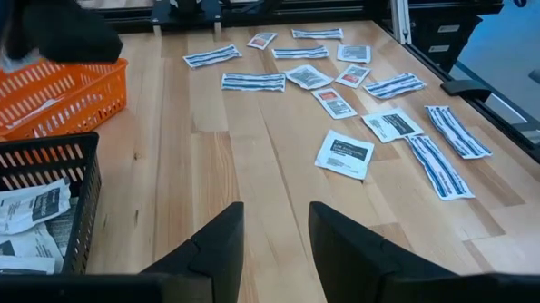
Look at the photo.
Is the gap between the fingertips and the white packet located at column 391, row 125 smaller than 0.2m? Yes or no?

No.

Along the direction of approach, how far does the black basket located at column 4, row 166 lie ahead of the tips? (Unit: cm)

14.2cm.

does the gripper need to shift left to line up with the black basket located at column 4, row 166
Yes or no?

Yes.

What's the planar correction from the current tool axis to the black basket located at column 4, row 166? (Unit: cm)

Left: 22.7cm, then down: 3.2cm.

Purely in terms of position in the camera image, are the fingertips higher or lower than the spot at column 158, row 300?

Higher.

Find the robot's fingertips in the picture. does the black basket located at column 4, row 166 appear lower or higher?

Higher.

